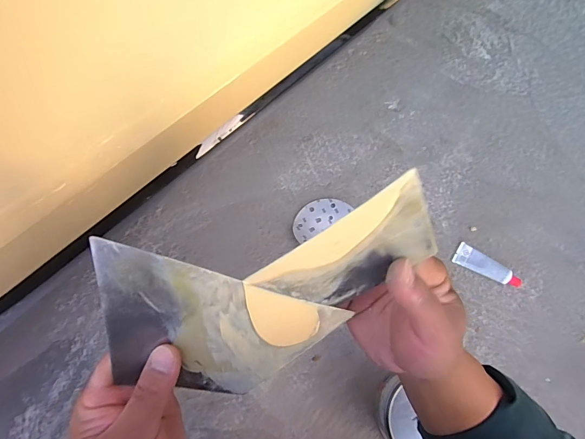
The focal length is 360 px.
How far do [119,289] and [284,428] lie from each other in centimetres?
53.4

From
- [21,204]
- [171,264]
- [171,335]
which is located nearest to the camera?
[171,264]

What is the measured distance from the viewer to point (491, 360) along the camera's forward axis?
0.662m

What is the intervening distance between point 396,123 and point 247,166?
355mm

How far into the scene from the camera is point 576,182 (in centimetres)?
75.5

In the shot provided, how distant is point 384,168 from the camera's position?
0.784 meters

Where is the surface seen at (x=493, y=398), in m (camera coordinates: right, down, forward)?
(0.166, 0.148, 0.293)

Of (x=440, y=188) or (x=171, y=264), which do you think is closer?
(x=171, y=264)

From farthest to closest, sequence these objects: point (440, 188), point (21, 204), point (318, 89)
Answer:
1. point (318, 89)
2. point (440, 188)
3. point (21, 204)

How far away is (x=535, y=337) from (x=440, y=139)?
0.442 metres

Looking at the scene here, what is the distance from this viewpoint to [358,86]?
84.4 centimetres

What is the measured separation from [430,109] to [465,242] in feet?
1.052

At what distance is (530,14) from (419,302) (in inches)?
40.65

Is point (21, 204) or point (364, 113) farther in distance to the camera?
point (364, 113)

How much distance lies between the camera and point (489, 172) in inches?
30.08

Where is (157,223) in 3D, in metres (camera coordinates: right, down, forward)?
(-0.288, 0.009, 0.761)

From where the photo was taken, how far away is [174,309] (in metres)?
0.236

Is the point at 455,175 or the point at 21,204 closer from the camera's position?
the point at 21,204

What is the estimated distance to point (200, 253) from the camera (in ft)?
2.432

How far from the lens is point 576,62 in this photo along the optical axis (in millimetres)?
844

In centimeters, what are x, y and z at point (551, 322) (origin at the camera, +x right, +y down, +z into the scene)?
(49.3, 19.6, 67.7)

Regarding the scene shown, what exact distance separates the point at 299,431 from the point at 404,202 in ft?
1.924

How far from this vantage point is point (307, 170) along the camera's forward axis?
2.588 feet
